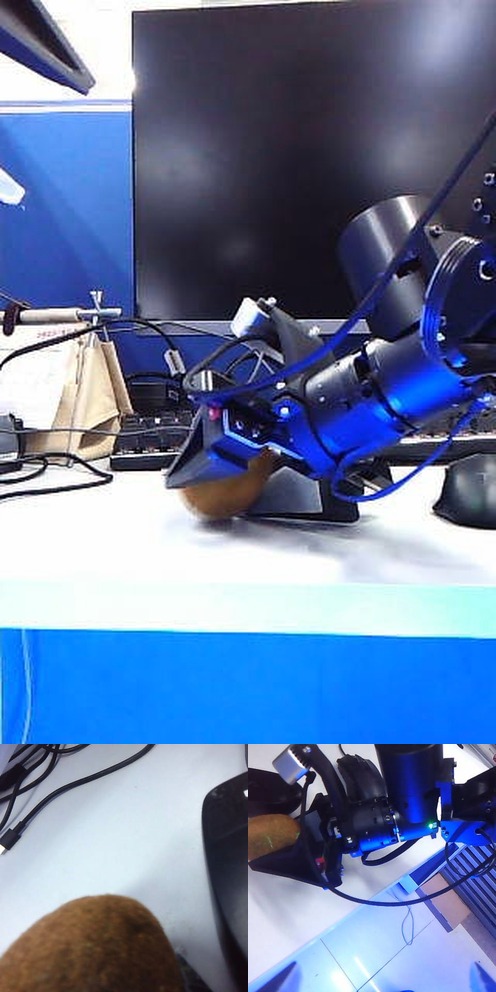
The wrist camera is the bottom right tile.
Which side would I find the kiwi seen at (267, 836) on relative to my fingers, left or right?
left
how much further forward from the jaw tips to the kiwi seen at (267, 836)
0.170 m
